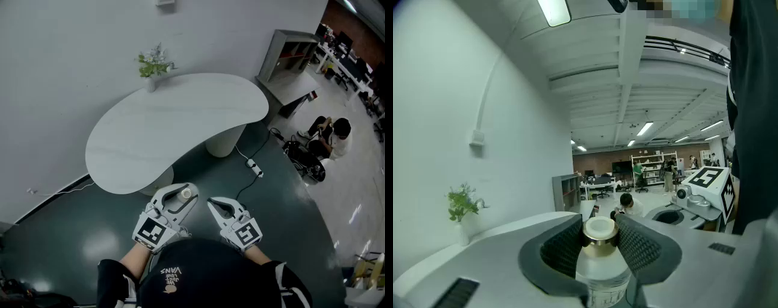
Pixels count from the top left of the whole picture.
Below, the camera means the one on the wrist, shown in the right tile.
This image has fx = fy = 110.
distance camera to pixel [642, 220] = 0.3 ft
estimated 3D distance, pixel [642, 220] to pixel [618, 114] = 11.2 ft
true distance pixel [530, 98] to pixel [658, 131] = 16.0 ft
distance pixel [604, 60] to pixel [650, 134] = 14.1 ft
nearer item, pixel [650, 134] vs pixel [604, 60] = Pixel [604, 60]
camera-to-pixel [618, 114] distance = 10.2 ft
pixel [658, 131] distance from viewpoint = 13.7 ft
